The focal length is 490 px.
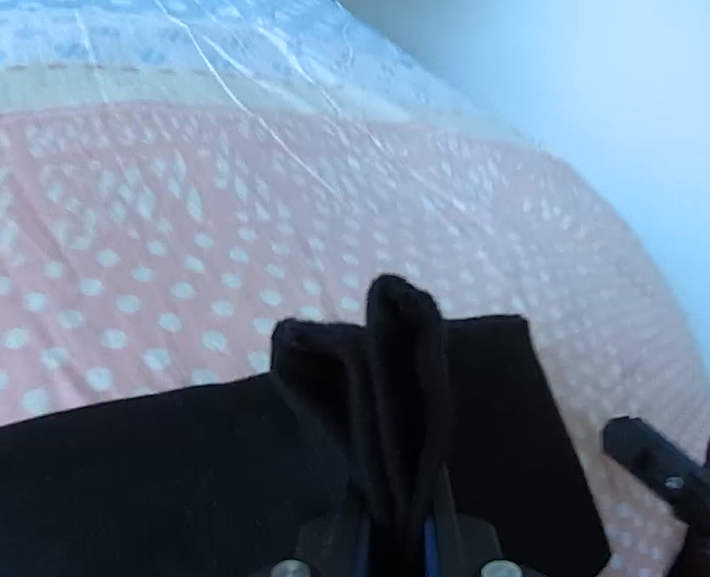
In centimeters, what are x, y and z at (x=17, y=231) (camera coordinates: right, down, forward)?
(-16.4, -3.3, 19.7)

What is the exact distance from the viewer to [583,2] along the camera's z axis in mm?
1254

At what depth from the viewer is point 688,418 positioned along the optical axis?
377mm

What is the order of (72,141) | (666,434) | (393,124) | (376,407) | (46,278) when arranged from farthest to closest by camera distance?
1. (393,124)
2. (666,434)
3. (72,141)
4. (46,278)
5. (376,407)

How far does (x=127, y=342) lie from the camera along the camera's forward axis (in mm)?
185

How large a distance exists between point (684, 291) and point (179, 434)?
1405mm

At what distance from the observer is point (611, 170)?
1286 mm

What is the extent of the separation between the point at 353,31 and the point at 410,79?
17.6cm

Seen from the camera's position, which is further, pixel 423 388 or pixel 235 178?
pixel 235 178

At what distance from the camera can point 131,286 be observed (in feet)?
0.67

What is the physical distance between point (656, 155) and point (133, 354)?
56.57 inches

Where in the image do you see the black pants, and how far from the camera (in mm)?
[403, 386], 102 mm

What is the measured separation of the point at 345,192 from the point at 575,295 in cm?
21.1

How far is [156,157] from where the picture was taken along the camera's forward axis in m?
0.28

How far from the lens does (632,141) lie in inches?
48.36

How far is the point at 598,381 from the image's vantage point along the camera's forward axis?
31.8 centimetres

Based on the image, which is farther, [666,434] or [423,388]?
[666,434]

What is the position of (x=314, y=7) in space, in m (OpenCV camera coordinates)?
(-0.081, -0.510, 0.784)
